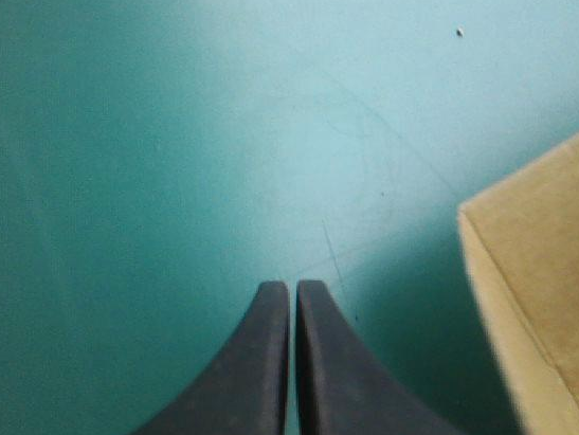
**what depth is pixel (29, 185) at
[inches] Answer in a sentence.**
From the lens, pixel (29, 185) is about 12.5 inches away.

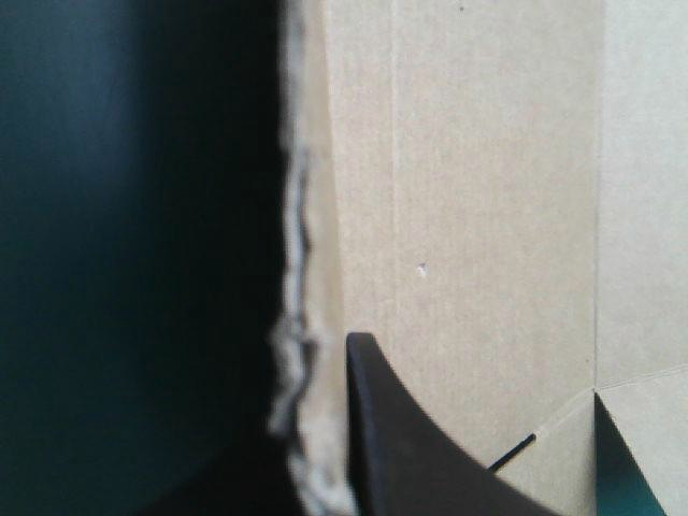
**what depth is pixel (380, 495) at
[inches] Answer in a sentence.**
From the lens, pixel (380, 495) is about 2.4 inches away.

